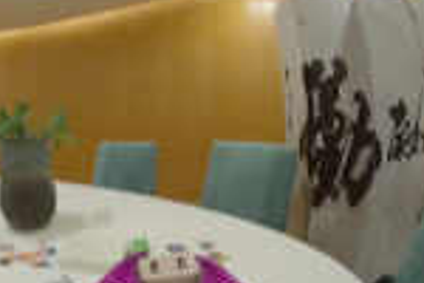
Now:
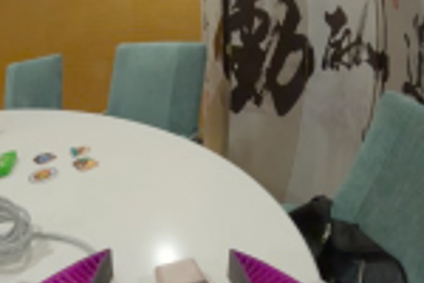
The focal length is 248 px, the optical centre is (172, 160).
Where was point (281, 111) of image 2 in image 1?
[353, 204]
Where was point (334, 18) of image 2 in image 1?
[397, 111]
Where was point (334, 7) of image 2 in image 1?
[397, 100]
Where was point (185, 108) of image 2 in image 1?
[277, 206]
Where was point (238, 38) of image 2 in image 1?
[321, 139]
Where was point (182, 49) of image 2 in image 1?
[275, 152]
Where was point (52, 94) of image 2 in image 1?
[146, 180]
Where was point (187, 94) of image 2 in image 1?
[280, 194]
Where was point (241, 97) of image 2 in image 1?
[321, 194]
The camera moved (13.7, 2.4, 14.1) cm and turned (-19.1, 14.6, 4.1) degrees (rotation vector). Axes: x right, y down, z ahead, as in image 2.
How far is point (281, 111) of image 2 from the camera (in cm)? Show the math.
Same point in image 1: (353, 204)
Lens distortion: too large to triangulate
Depth ≈ 114.4 cm
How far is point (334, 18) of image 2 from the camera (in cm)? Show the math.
Same point in image 1: (397, 111)
Lens distortion: too large to triangulate
Depth ≈ 75.1 cm
